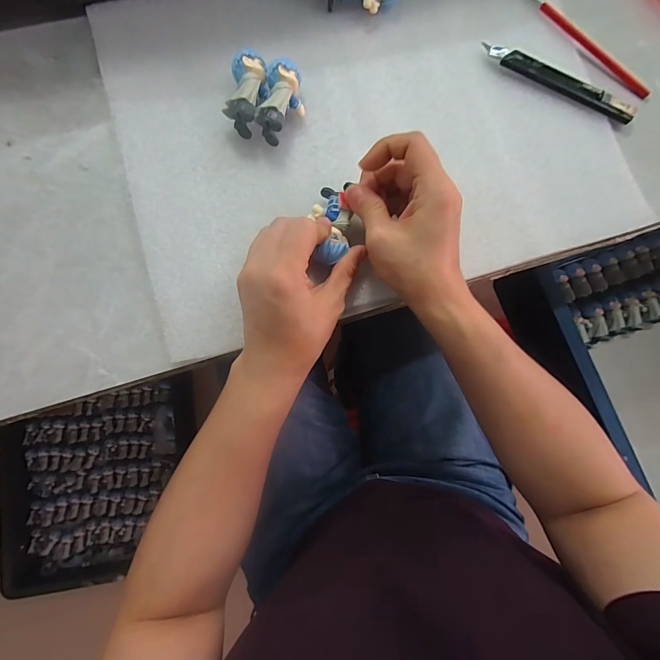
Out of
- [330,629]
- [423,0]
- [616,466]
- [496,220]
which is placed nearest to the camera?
[330,629]

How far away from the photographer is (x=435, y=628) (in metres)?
0.21

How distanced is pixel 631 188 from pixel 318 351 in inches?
12.05

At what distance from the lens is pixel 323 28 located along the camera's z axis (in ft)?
1.08

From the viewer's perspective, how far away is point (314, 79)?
31.9 cm

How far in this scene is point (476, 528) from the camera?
31.6cm

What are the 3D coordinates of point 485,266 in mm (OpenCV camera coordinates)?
(124, -51, 298)

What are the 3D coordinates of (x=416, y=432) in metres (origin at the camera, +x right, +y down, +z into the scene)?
(0.104, 0.123, 0.449)

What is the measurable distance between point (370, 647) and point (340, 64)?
42.8cm

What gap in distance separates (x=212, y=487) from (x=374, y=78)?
35.3 cm

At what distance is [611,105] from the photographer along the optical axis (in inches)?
12.72

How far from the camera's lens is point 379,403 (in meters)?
0.48

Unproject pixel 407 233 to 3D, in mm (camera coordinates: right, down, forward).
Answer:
(49, -61, 235)

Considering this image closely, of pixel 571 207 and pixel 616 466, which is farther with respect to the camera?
pixel 571 207

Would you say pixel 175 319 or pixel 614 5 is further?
pixel 614 5

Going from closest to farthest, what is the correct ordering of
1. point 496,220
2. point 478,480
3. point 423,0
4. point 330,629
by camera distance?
point 330,629
point 496,220
point 423,0
point 478,480

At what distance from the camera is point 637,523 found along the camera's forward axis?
0.784 ft

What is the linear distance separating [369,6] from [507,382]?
32.9cm

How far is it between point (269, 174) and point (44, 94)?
197mm

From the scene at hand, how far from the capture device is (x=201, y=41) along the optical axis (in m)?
0.32

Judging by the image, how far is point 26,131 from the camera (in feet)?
0.99

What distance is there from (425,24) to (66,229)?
35.3 centimetres

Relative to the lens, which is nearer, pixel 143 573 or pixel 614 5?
pixel 143 573
